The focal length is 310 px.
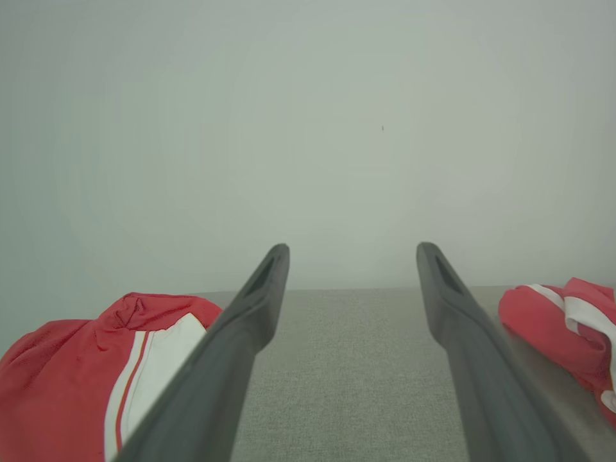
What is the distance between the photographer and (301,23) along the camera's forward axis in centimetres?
51.9

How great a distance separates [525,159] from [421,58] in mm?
274

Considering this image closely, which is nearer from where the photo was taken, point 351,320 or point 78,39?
point 351,320

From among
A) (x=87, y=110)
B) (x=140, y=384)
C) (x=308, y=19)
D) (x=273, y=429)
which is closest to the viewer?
(x=273, y=429)

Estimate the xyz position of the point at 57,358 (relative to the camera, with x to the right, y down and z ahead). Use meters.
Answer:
(-0.242, 0.124, 0.317)

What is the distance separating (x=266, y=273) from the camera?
0.10 m

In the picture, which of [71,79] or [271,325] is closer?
[271,325]

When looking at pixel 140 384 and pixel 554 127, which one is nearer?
pixel 140 384

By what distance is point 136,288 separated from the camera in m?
0.66

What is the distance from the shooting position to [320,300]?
0.45 m

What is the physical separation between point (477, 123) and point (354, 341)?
457 millimetres

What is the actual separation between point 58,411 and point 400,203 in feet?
1.77

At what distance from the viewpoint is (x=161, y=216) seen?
619mm

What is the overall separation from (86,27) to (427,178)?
24.70 inches

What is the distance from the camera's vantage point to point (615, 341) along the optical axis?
197 mm

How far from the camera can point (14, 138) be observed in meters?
0.59

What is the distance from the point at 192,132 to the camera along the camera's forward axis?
0.57m

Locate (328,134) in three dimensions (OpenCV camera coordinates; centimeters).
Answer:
(3.9, -17.3, 56.1)

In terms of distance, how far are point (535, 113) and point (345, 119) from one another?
355 mm

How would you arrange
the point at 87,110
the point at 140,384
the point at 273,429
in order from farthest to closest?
the point at 87,110, the point at 140,384, the point at 273,429

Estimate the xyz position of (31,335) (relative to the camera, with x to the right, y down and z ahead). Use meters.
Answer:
(-0.270, 0.102, 0.322)

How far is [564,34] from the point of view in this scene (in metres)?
0.48

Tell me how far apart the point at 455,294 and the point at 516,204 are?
0.62m
